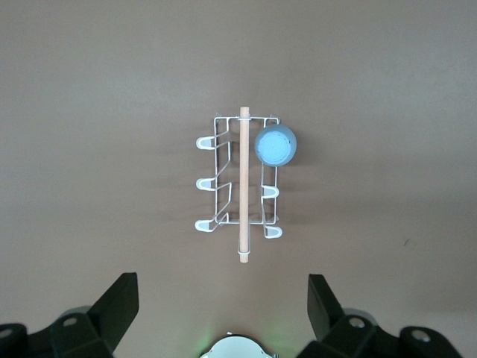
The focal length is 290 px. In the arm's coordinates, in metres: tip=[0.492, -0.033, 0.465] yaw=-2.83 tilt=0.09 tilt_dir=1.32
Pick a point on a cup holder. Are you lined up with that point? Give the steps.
Cup holder: pixel (244, 187)
Going straight down, the gripper lands at: (243, 190)
Offset right in the picture ≈ 0.001 m
Offset up in the picture ≈ 0.004 m
Picture right, in the arm's axes = (cos(yaw), sin(yaw)) = (cos(-2.83), sin(-2.83)) = (-0.952, -0.307)
Picture up, in the arm's axes = (-sin(yaw), cos(yaw)) = (0.307, -0.952)
Move = offset right * picture right + offset up * picture up = 0.001 * (-0.952, -0.307) + 0.004 * (0.307, -0.952) = (0.000, -0.004) m
Goal = tip + move = (0.492, -0.033) + (0.000, -0.004) = (0.492, -0.037) m
Distance to move = sqrt(0.000^2 + (-0.004)^2) = 0.004 m
Lined up (within 0.02 m)? 0.004 < 0.02, so yes
